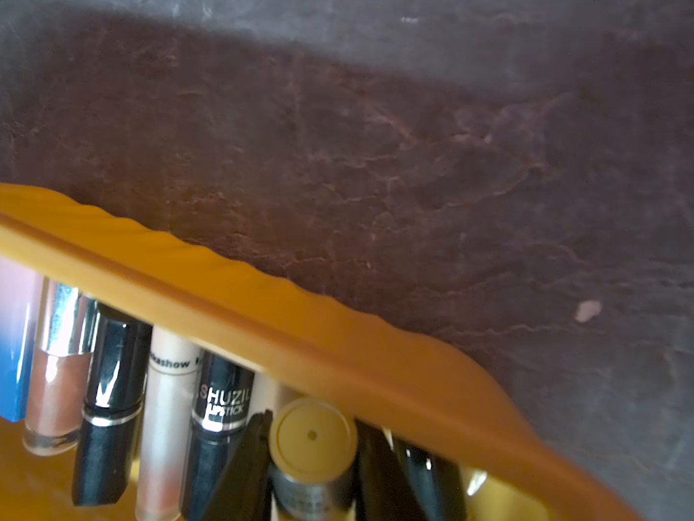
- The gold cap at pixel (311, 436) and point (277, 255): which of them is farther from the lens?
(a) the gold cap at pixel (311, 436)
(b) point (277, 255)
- b
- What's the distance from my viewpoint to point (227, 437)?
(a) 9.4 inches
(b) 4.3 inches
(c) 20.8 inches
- b
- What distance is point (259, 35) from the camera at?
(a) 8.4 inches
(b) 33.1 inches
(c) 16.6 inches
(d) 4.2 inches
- d
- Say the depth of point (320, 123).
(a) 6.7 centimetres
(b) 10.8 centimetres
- b
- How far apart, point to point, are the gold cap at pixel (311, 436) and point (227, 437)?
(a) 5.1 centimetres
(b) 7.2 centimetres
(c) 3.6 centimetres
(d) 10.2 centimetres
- a
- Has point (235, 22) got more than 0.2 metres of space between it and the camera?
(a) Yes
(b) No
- b
